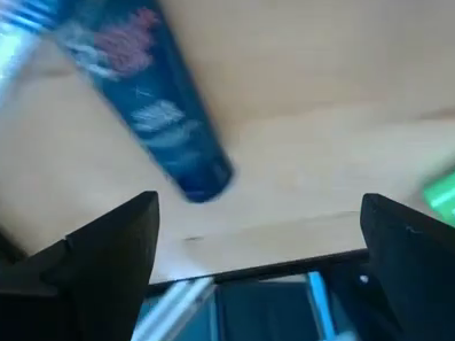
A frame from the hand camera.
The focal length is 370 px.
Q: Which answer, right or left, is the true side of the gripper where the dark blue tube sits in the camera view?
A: left
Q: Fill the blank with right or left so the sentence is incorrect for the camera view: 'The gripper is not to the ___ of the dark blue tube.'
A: right
